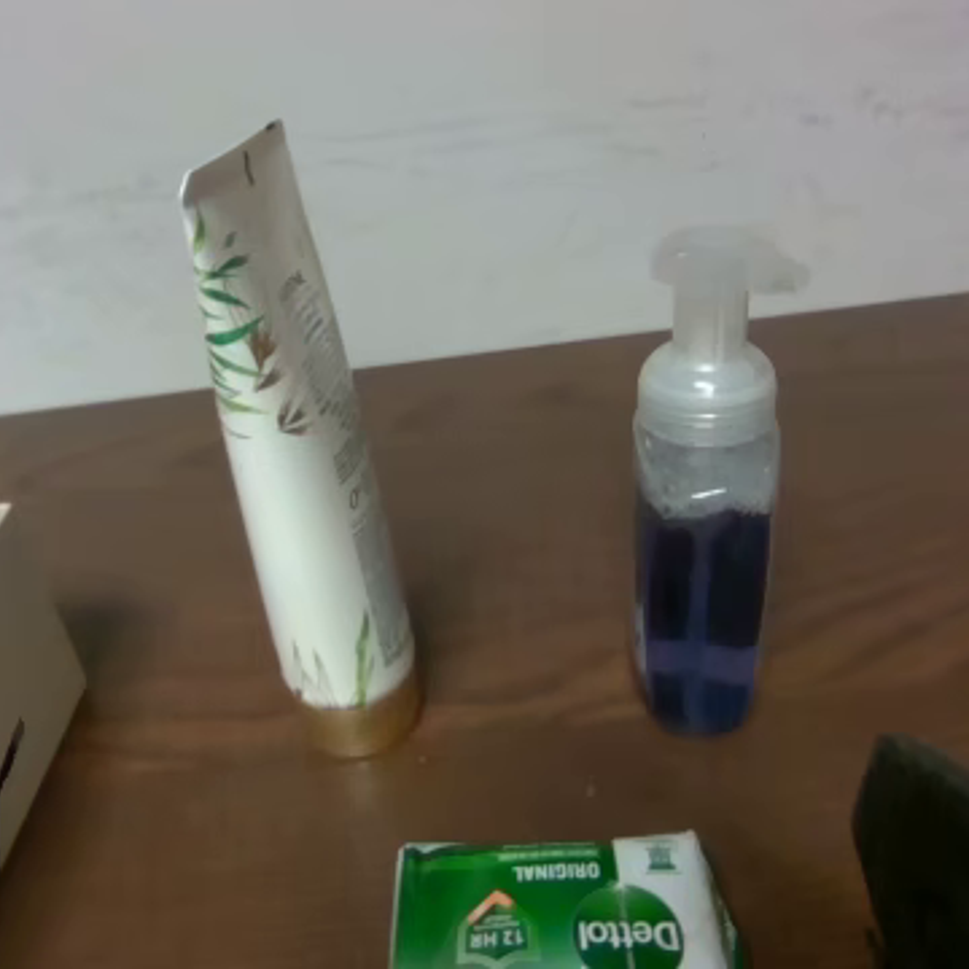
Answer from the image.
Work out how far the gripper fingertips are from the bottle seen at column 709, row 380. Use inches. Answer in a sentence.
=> The Euclidean distance from the gripper fingertips to the bottle seen at column 709, row 380 is 7.6 inches.
